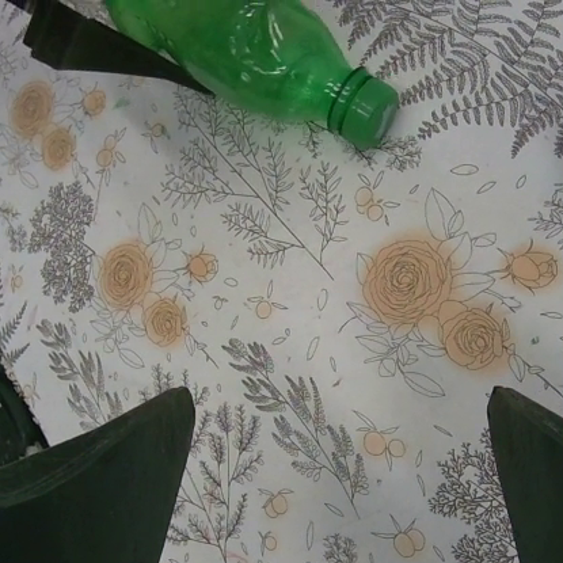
Operator: If I tell someone standing where the camera is to look left of the green cap @ (x=364, y=109) to find the green bottle @ (x=265, y=54), is that correct advice?
Robot: yes
Operator: If crop_x is updated from the green bottle @ (x=265, y=54)'s center x to the green cap @ (x=364, y=109)'s center x, does the crop move toward the left or right?
Robot: right
